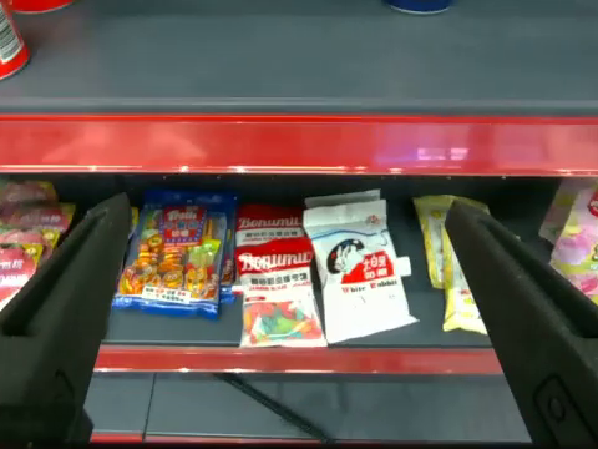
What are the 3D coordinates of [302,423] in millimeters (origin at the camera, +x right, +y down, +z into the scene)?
(5, 440, 894)

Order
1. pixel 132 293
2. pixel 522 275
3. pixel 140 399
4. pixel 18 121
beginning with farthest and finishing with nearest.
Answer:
pixel 140 399, pixel 132 293, pixel 18 121, pixel 522 275

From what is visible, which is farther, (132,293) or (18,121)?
(132,293)

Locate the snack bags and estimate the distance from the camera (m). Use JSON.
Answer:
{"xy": [274, 270], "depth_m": 0.627}

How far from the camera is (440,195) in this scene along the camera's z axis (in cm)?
78.0

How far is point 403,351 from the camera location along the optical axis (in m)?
0.616

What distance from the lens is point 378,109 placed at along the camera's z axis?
28.0 centimetres

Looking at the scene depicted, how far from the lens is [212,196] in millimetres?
723

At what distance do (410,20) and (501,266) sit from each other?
0.328 metres

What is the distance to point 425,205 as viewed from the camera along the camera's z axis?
76.4cm

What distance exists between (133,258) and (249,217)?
210 mm

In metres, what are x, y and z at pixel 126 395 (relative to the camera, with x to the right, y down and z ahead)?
(-0.399, 0.397, 0.897)

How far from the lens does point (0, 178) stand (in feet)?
2.300

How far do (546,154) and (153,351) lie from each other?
53.4cm

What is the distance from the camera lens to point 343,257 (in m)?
0.645

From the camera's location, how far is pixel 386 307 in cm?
62.7

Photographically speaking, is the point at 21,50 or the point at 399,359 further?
the point at 399,359

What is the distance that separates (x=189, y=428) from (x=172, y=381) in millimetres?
113
